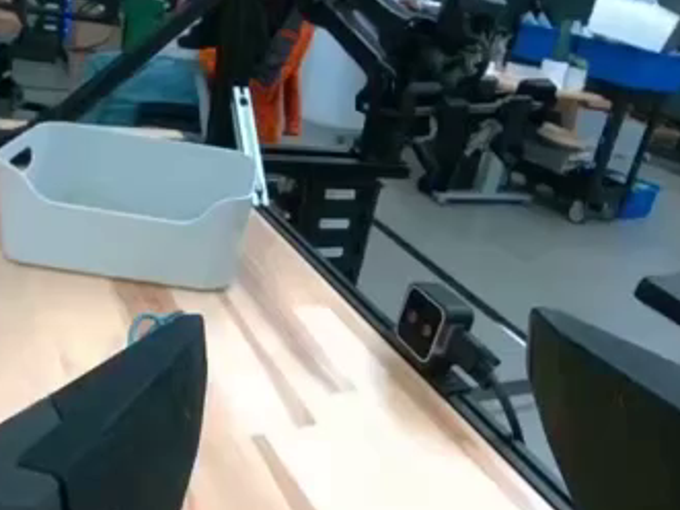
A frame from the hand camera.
The range from the camera to the spot at pixel (42, 151) is 54.9 centimeters.
The spot at pixel (600, 163) is at a depth of 362.7 centimeters.
In this image, the depth of the spot at pixel (3, 362) is roughly 37.1 centimeters.
